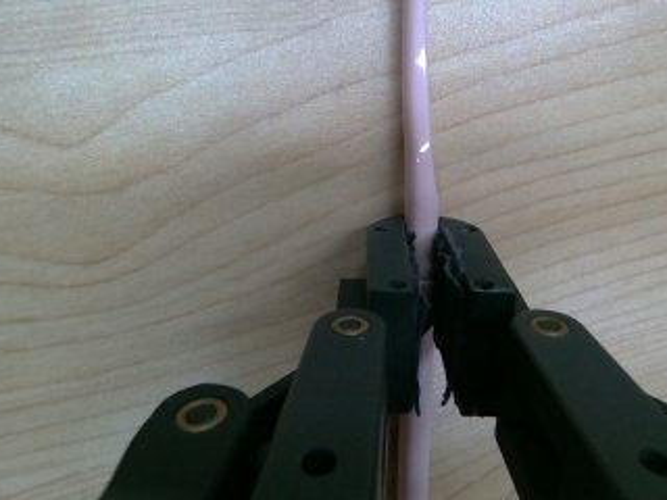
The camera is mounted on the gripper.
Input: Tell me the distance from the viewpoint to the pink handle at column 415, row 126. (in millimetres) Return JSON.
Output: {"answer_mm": 100}
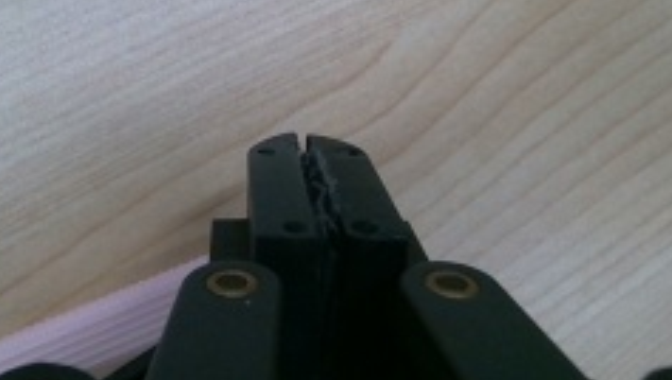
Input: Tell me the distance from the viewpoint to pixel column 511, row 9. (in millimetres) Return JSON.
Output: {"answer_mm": 143}
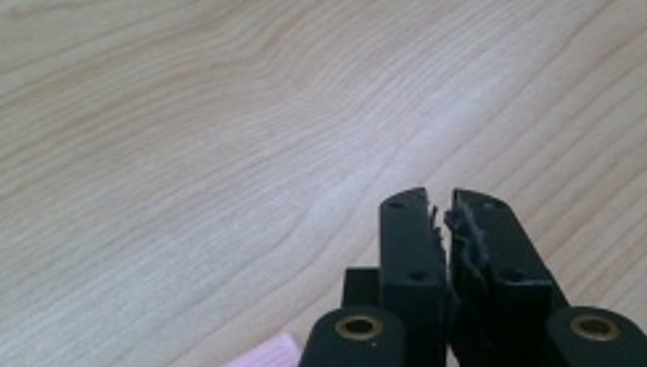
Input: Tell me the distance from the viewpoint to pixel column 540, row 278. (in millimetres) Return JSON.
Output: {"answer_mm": 74}
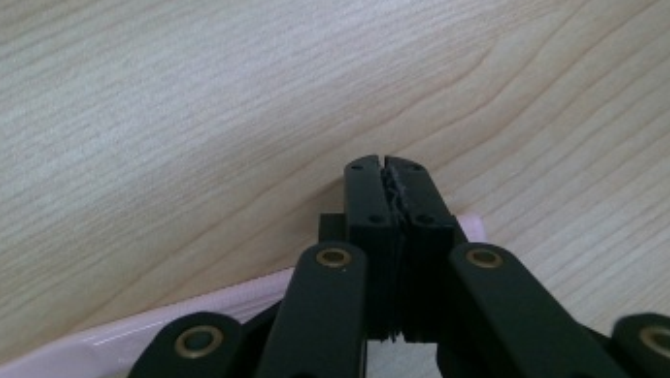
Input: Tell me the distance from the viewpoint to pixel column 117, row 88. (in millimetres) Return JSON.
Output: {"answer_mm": 104}
